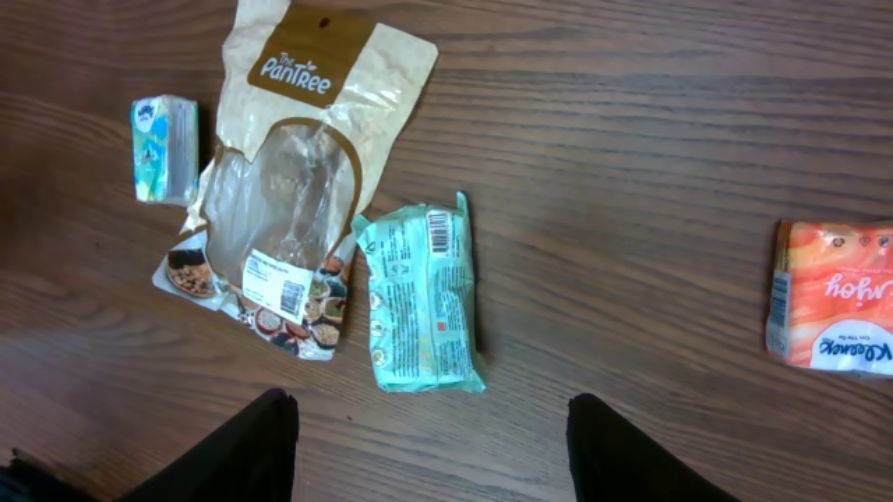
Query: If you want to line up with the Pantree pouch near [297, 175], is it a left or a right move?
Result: Left.
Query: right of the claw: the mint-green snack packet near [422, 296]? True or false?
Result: False.
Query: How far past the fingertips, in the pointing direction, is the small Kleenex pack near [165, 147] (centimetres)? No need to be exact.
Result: ~24 centimetres.
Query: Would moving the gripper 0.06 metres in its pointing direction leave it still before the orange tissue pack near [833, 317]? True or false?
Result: True.
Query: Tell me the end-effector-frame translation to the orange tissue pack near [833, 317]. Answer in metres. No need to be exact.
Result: Right 0.19 metres, down 0.05 metres, forward 0.12 metres.
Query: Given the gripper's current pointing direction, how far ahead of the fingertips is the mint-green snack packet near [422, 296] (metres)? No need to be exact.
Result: ~0.18 metres.
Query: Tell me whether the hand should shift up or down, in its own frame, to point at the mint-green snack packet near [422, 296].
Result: Down.
